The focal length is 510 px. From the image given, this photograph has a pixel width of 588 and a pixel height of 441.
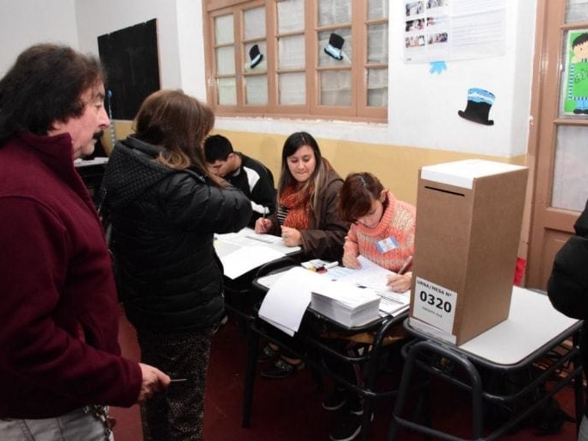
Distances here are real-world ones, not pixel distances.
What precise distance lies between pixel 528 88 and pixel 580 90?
0.21m

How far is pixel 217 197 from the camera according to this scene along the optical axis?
1507 millimetres

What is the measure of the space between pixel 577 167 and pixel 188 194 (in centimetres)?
177

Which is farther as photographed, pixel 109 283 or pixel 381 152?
pixel 381 152

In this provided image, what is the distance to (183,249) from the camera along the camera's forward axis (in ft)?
5.13

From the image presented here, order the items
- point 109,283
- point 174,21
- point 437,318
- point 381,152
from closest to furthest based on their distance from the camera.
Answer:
point 109,283 → point 437,318 → point 381,152 → point 174,21

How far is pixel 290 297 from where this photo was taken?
5.68 feet

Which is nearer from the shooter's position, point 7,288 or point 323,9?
point 7,288

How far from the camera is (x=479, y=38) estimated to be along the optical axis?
230 centimetres

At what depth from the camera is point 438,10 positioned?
2.43 m

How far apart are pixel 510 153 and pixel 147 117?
1.61 m

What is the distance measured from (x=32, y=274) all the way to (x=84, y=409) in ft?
1.31

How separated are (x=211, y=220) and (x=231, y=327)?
185cm

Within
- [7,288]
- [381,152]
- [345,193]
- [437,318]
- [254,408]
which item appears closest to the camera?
[7,288]

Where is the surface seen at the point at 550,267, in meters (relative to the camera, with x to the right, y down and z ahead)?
(1.21, 0.22, 2.41)

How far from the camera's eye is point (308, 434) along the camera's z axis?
2191mm

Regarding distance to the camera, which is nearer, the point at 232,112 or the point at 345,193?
the point at 345,193

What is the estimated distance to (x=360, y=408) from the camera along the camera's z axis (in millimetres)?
2197

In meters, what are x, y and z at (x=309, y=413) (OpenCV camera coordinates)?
(0.07, 0.88, 2.34)

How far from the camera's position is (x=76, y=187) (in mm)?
1059

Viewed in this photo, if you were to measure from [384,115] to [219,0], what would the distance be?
1.96 metres

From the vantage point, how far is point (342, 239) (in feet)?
7.94

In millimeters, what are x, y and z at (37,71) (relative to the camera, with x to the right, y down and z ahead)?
(-501, -292, 999)
